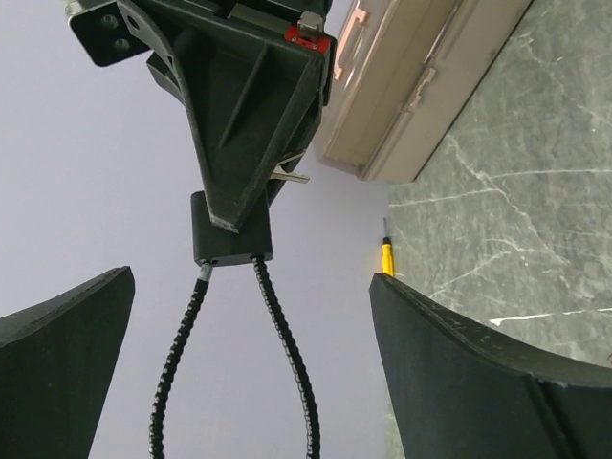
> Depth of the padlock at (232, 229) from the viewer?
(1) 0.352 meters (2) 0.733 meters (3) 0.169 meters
(3)
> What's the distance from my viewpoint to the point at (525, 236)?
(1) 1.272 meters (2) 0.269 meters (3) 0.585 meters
(3)
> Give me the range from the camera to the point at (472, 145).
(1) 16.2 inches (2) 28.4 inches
(2)
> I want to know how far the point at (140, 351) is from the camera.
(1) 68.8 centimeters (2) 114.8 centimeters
(1)
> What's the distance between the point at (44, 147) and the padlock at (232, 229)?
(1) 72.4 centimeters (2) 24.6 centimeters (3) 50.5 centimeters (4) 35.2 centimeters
(1)
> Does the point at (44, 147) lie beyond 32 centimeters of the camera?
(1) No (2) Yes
(2)
